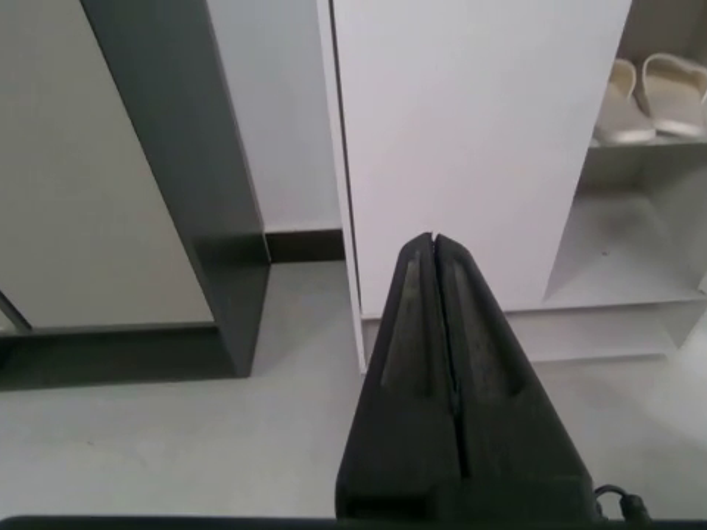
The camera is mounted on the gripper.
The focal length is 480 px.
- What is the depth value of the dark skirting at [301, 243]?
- Somewhere near 39.1 in.
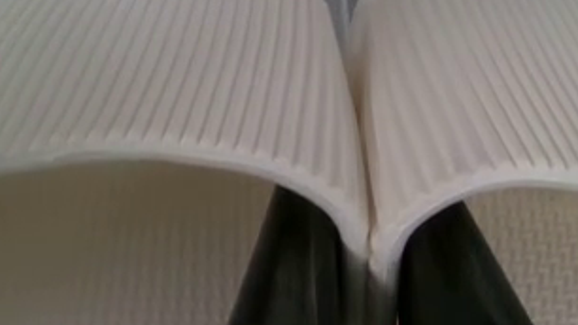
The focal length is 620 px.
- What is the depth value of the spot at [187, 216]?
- Somewhere near 5.9 in.
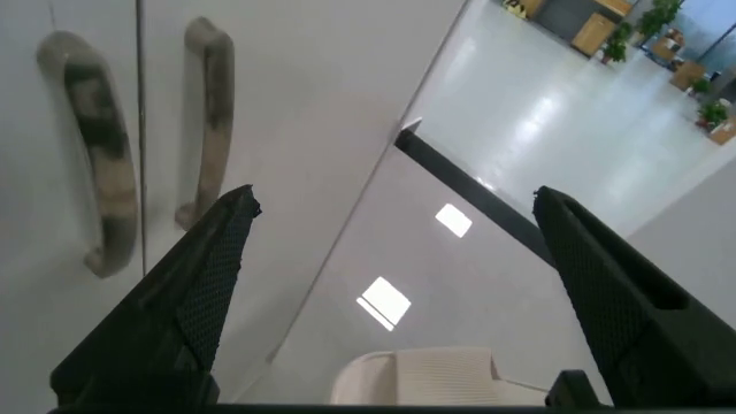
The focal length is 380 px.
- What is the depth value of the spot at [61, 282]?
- Somewhere near 6.5 in.
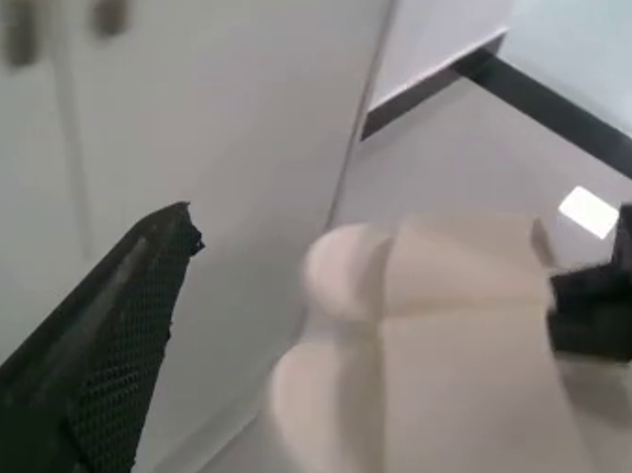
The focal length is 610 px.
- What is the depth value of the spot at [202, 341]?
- Somewhere near 21.4 in.
